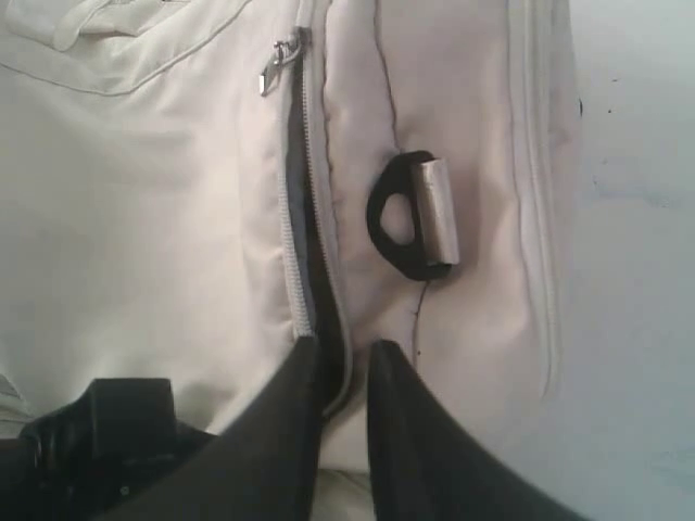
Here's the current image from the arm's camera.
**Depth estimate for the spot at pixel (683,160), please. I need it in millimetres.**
327 mm.

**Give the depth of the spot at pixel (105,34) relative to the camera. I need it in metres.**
0.39 m.

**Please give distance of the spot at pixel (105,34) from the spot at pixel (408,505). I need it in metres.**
0.41 m.

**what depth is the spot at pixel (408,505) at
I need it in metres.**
0.06 m.

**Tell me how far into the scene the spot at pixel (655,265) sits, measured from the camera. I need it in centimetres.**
31 cm.

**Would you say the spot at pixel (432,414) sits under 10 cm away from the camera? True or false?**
True.

